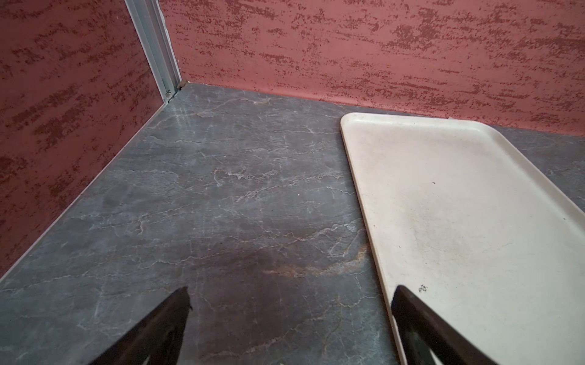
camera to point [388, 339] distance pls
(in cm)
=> about 16.4 cm
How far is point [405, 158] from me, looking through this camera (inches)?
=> about 11.8 in
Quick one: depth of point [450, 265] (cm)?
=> about 20.4 cm
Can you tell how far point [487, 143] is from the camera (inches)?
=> about 13.3 in
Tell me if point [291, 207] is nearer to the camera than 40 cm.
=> yes
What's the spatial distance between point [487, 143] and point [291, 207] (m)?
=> about 0.348 m
